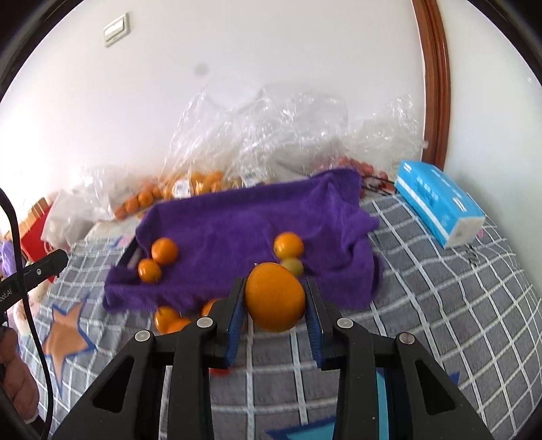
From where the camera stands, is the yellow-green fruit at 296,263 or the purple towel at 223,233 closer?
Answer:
yellow-green fruit
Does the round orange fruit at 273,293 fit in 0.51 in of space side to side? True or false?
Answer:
False
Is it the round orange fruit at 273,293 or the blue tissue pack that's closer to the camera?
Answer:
round orange fruit
